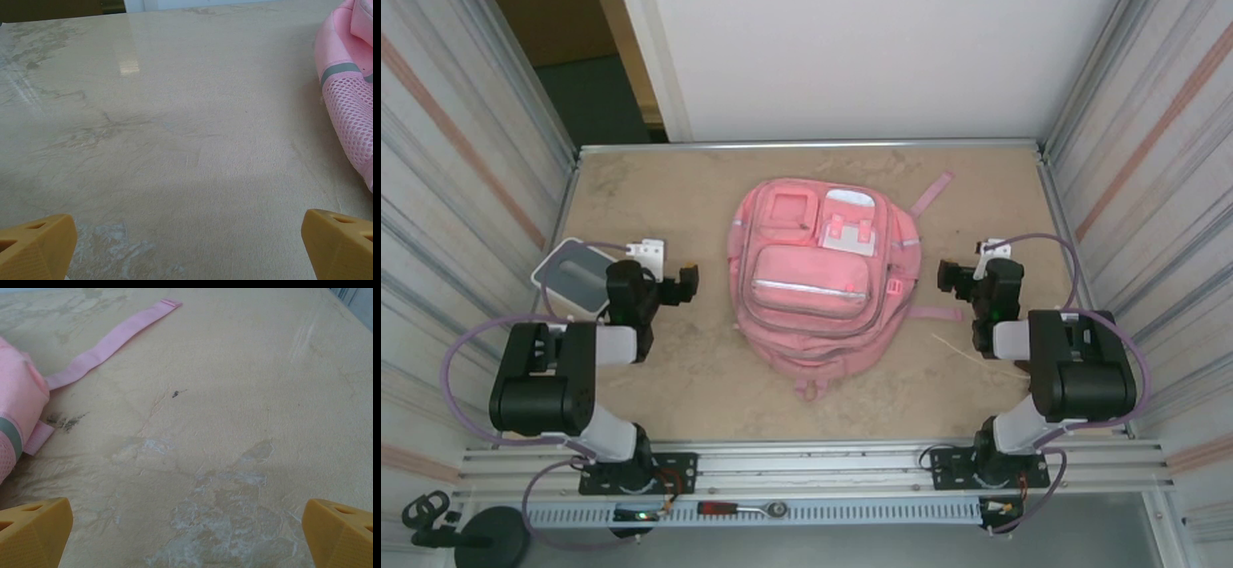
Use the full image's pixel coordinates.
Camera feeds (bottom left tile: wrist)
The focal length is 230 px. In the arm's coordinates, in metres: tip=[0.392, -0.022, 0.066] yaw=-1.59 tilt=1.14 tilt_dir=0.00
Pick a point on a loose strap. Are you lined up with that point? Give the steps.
Loose strap: at (111, 342)
Spot straight below the gripper: (189, 539)
Offset right in the image ≈ -0.088 m
Offset up in the image ≈ 0.197 m
Image right, in the arm's axes = (cos(yaw), sin(yaw)) = (cos(-1.59), sin(-1.59)) = (-0.019, -1.000)
Image up, in the arm's axes = (-sin(yaw), cos(yaw)) = (1.000, -0.019)
Move = offset right * image right + offset up * image up = -0.088 * (-0.019, -1.000) + 0.197 * (1.000, -0.019) = (0.199, 0.084) m
Goal = tip + move = (0.392, -0.022) + (0.199, 0.084) = (0.591, 0.062) m
Length of the move = sqrt(0.199^2 + 0.084^2) = 0.216 m
Lined up (within 0.02 m)? 0.216 >= 0.02, so no
